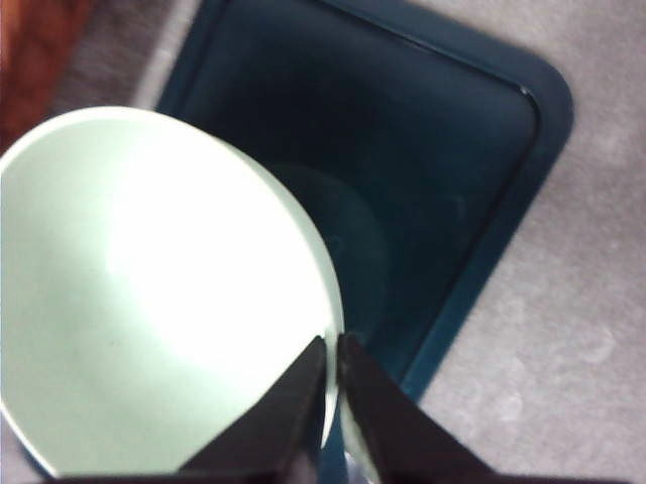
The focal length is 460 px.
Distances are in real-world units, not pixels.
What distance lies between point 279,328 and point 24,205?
0.093 meters

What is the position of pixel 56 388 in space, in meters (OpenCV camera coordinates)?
(-0.102, 0.055, 0.169)

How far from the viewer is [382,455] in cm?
7.0

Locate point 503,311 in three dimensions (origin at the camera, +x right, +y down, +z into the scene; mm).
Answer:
(68, 28, 182)

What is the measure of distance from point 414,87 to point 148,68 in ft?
0.386

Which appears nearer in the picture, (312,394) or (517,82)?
(312,394)

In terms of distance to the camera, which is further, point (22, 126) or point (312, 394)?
point (22, 126)

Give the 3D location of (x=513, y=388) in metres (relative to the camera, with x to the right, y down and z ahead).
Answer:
(0.073, 0.059, 0.183)

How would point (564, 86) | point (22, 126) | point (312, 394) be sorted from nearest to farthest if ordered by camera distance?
1. point (312, 394)
2. point (564, 86)
3. point (22, 126)

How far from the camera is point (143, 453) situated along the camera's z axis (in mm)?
167

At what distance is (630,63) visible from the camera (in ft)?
0.552

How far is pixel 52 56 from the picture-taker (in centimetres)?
20.5

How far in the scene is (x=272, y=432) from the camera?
77mm

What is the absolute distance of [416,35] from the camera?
0.577 ft

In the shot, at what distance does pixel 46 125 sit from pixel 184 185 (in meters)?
0.043

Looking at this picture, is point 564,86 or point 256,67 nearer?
point 564,86

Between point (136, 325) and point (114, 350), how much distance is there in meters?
0.012

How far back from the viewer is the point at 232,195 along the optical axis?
0.154m

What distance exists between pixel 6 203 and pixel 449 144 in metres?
0.155

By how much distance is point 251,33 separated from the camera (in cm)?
19.2

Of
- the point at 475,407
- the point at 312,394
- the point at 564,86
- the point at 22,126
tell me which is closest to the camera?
the point at 312,394

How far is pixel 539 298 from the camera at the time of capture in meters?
0.179

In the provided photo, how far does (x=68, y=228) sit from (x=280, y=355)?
0.290 ft
